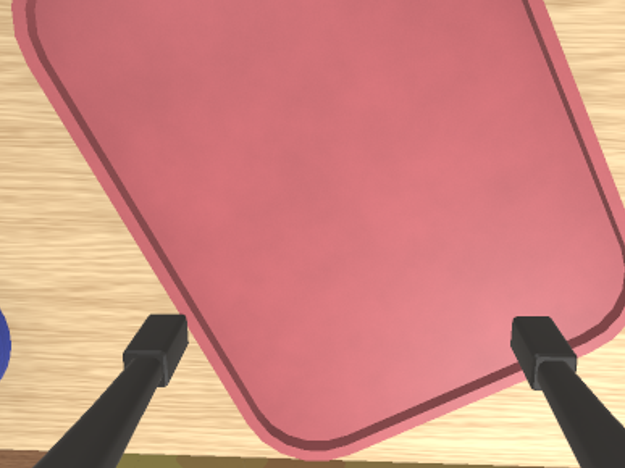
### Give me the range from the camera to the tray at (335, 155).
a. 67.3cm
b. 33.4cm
b

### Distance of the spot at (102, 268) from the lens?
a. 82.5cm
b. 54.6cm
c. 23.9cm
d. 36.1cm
d

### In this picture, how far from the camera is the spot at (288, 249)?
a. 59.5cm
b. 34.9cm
b

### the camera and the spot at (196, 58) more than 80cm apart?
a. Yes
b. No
b

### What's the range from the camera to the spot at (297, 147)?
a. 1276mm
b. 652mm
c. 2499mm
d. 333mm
d

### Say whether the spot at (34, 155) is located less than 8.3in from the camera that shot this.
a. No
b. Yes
a

